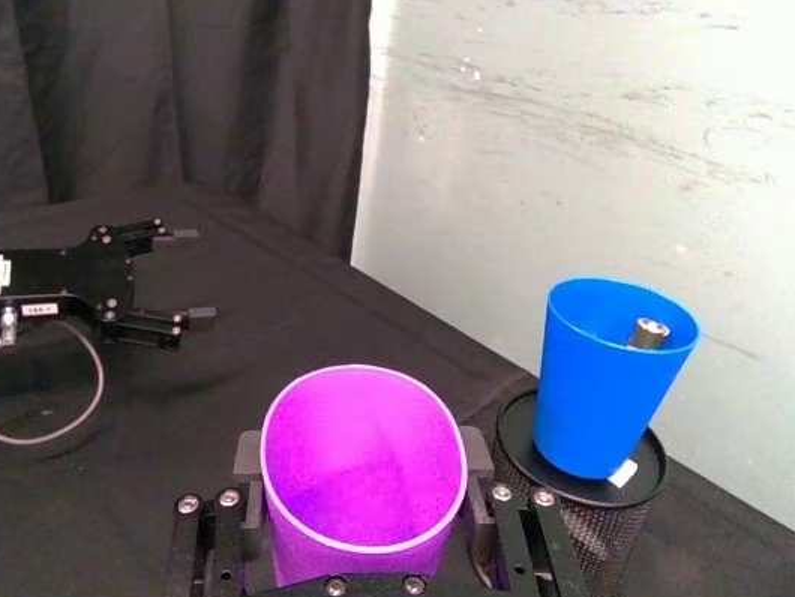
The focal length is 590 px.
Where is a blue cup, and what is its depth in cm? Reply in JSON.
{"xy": [605, 387], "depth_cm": 24.9}
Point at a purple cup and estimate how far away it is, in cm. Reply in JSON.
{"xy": [362, 446], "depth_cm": 17.3}
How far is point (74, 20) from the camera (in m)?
0.735
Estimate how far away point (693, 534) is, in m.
0.374
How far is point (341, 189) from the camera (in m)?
1.007
